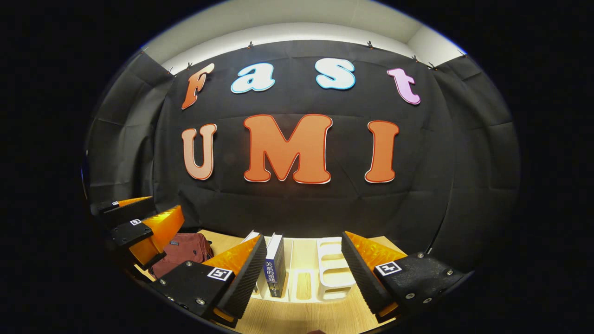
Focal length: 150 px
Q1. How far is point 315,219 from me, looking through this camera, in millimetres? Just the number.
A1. 638

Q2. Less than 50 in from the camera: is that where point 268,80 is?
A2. Yes

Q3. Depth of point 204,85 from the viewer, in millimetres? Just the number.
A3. 589

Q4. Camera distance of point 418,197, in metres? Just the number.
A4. 0.57

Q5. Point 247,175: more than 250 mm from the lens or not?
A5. Yes

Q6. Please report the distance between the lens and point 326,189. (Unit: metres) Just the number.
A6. 0.59

